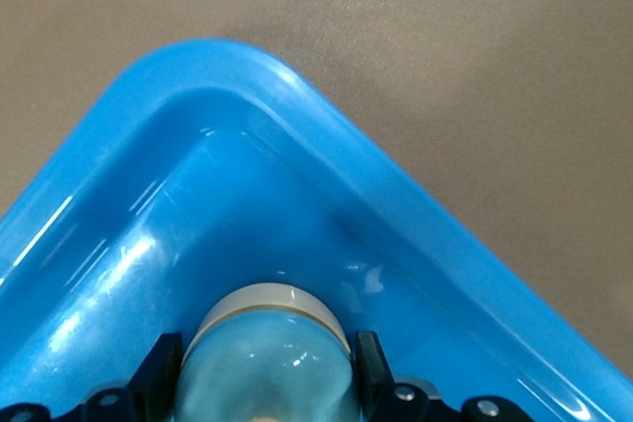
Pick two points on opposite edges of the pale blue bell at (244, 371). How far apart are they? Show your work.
Physical size ~ 5.1 cm
Edge pixels: (180, 371), (352, 371)
Size in the image = 352 - 180 = 172 px
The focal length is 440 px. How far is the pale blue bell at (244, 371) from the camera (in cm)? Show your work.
Depth = focal length * physical size / size in the image = 440 * 5.1 / 172 = 13.0 cm
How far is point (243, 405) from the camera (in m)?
0.119
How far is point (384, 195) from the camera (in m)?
0.114
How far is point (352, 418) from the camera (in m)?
0.127
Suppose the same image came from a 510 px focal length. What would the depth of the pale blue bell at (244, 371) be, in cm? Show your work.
Depth = focal length * physical size / size in the image = 510 * 5.1 / 172 = 15.1 cm
